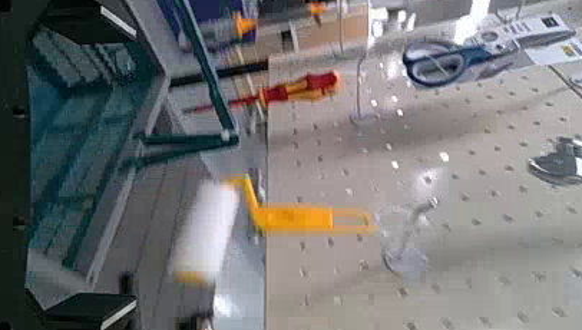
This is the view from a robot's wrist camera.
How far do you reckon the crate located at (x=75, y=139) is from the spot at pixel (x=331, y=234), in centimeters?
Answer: 30.9 cm
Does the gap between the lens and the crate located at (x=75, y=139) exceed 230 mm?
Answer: yep
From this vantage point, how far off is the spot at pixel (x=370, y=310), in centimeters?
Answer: 26.7 cm
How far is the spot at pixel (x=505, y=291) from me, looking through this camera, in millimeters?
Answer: 256 mm
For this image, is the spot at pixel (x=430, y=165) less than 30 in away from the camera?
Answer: yep
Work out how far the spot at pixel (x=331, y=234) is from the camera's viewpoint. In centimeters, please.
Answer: 32.1 cm
